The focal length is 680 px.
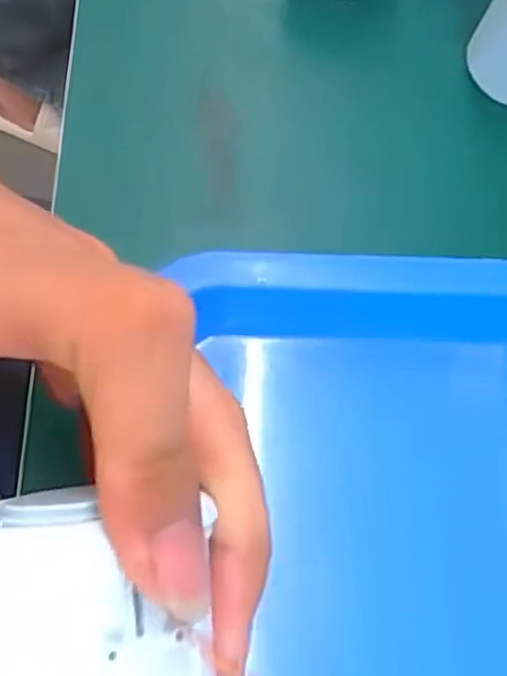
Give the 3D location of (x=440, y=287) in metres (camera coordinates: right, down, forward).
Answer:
(0.068, -0.020, 0.254)

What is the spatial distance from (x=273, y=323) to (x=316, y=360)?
0.025m

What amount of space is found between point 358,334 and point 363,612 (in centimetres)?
10.7

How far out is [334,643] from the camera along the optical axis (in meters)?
0.281

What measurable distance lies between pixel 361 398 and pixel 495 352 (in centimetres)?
5.3

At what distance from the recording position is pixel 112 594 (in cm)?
12.3

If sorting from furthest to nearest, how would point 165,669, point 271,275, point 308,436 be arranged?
1. point 308,436
2. point 271,275
3. point 165,669

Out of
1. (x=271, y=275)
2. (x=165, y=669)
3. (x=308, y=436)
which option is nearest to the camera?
(x=165, y=669)

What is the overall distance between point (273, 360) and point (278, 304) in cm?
2.8

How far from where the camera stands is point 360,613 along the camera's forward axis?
28.3cm

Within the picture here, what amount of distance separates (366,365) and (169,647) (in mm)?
163

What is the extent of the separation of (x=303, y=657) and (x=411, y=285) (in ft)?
0.484

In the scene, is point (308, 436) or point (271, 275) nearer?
point (271, 275)

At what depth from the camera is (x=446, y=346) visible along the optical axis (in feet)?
0.881

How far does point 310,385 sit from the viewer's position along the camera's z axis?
0.277 metres

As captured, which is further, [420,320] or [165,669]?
[420,320]

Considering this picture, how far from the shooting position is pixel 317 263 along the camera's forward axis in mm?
248

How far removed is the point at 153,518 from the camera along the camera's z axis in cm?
11.6

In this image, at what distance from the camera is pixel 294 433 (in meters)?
0.282

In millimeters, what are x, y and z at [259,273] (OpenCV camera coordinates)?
(2, -24, 246)

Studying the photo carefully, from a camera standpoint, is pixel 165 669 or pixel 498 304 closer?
pixel 165 669

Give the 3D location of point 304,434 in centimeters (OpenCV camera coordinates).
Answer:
(2.0, 3.7, 28.2)

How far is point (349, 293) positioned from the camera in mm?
251
